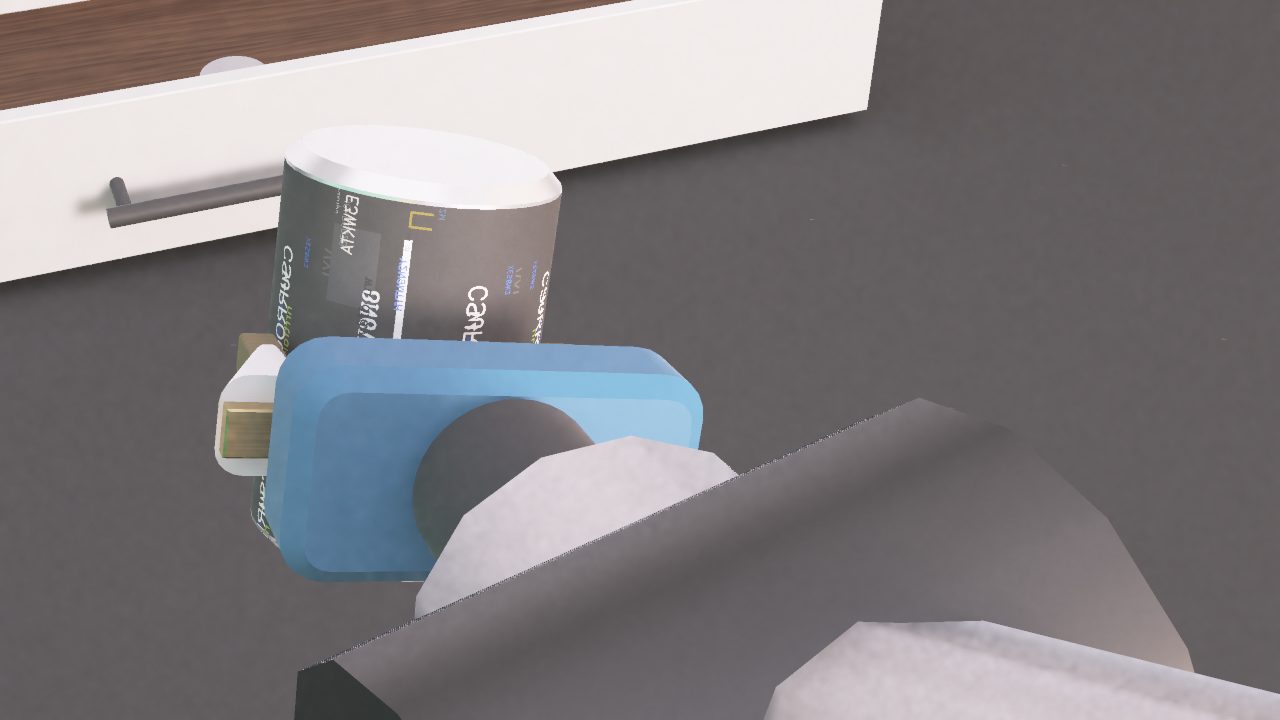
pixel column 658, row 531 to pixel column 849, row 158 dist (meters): 0.940
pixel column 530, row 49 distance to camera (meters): 1.134
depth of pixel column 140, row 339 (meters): 1.088
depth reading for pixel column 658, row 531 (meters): 0.324
